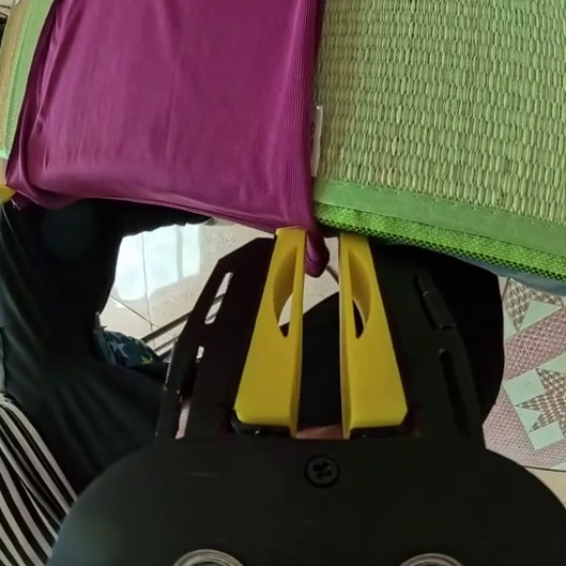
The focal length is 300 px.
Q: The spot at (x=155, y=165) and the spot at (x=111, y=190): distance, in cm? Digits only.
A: 8.3
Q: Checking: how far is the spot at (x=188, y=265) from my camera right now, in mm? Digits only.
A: 1110
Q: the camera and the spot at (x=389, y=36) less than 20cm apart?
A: Yes.
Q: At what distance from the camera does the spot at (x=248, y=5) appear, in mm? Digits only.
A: 120
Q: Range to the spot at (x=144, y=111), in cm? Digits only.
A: 17.9
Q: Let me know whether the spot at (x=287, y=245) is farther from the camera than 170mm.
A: No.
